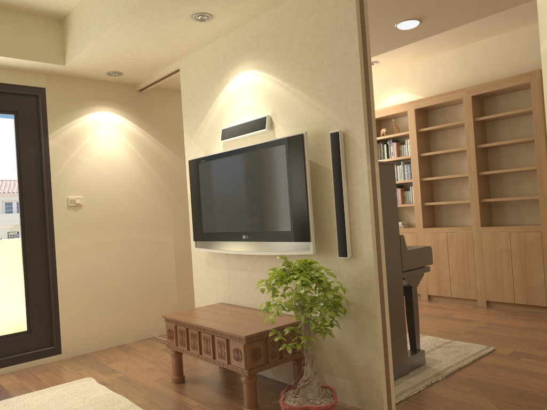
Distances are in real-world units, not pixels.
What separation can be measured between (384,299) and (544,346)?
6.19 feet

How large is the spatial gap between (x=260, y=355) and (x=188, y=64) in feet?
8.36

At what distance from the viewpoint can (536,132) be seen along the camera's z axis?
475 centimetres

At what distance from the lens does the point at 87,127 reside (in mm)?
4540

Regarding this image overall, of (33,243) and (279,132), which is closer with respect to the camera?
(279,132)

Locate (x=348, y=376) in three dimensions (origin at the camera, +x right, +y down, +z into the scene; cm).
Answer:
(45, 104, 289)

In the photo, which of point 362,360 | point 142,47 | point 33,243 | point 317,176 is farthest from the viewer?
point 33,243

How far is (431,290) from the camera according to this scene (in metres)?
5.70

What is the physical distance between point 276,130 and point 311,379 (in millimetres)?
1628

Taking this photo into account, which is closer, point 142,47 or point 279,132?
point 279,132

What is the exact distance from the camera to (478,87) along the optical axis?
5173 millimetres

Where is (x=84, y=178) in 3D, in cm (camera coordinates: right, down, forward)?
(-179, -26, 450)

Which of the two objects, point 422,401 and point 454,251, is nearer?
point 422,401

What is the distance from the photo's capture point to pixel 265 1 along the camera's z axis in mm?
3136

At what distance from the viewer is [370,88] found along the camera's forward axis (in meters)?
2.77

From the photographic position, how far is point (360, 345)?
2.80 meters

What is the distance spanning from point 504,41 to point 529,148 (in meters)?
1.23

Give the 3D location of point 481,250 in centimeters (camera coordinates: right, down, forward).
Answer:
(229, 50, 523)

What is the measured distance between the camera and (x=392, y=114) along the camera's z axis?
19.8 feet

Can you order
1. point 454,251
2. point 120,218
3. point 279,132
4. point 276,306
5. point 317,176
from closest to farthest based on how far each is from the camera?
point 276,306, point 317,176, point 279,132, point 120,218, point 454,251

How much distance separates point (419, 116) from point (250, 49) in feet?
10.1

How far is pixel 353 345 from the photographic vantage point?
2.84 m

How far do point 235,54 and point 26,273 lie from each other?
2624mm
